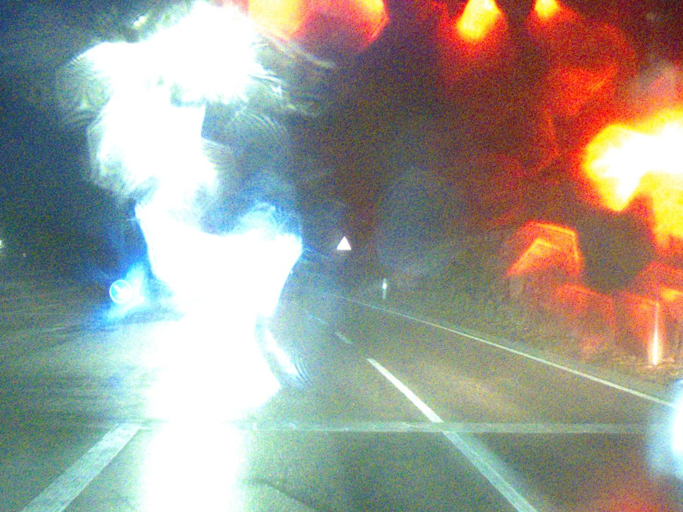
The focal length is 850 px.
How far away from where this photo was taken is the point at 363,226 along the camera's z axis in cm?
5046

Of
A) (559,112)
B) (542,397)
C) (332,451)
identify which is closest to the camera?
(332,451)

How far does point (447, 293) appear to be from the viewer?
92.5 ft

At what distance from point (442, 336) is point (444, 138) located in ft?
87.5

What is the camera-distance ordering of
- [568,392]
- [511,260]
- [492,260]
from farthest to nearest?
[492,260], [511,260], [568,392]

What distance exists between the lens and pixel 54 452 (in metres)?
6.94

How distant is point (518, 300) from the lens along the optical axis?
21.4 m

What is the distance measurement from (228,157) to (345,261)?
19.7 m

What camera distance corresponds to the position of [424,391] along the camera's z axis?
10.4m

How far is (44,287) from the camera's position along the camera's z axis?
2294cm

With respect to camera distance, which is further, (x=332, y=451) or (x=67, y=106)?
(x=67, y=106)

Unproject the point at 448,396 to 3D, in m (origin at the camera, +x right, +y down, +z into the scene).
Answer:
(1.33, 1.66, 10.53)

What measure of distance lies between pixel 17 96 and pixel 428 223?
28.3 meters

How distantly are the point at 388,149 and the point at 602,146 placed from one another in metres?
37.8

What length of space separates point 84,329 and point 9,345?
7645 millimetres

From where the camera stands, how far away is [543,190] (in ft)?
102

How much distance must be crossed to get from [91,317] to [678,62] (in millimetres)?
16594

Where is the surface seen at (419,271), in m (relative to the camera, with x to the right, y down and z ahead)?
(2.99, 0.56, 32.36)

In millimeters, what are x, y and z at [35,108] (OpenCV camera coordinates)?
(-8606, -3950, 23723)

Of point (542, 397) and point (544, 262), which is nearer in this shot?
point (542, 397)

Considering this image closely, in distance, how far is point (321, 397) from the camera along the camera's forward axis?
10.2 meters

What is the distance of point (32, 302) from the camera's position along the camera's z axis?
22.8 m

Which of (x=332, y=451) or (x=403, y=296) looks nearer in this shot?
(x=332, y=451)
